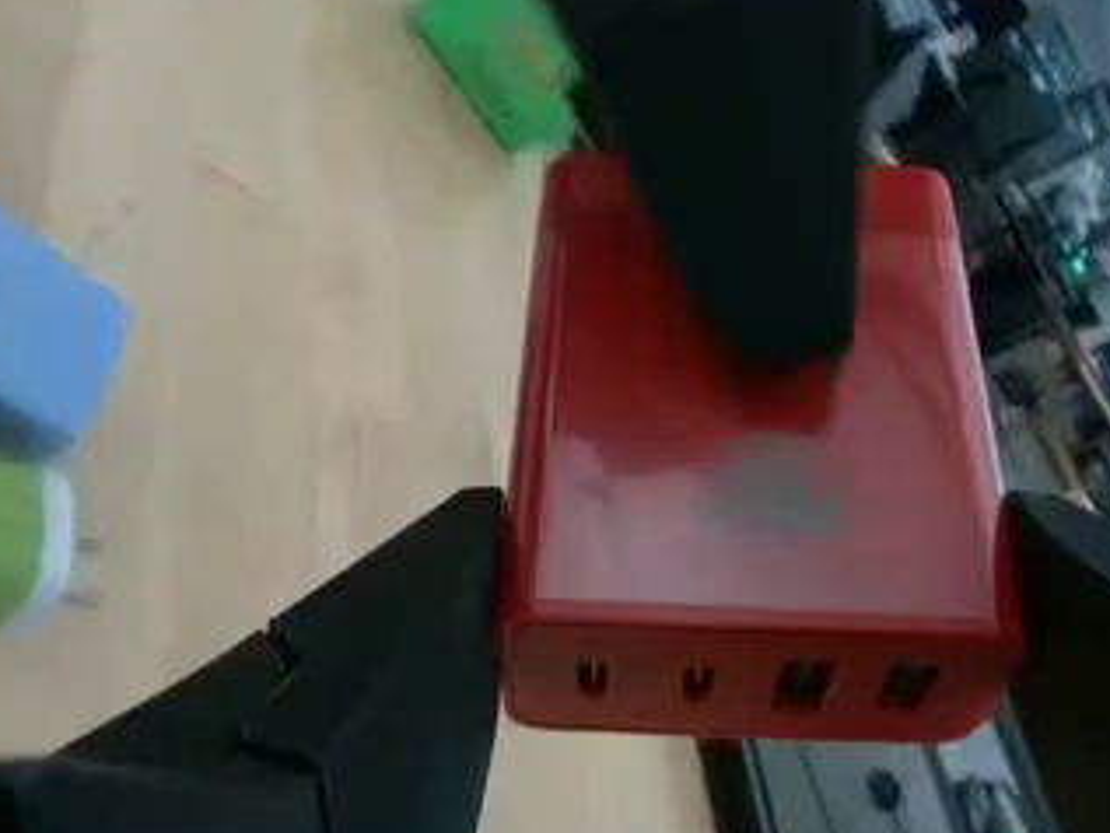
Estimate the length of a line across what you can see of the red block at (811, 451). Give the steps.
Physical size ≈ 4.2 cm
Opposite edges: (512, 438), (995, 460)
Apparent size = √((995 − 512)² + (460 − 438)²) = 484 px
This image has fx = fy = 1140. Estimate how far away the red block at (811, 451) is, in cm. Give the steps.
Distance from the camera = focal length × physical size ÷ apparent size = 1140 × 4.2 ÷ 484 = 9.9 cm
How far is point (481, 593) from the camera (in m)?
0.090
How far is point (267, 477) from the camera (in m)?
0.319
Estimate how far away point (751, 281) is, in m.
0.099
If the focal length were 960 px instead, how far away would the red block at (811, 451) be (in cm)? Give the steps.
Distance from the camera = focal length × physical size ÷ apparent size = 960 × 4.2 ÷ 484 = 8.3 cm
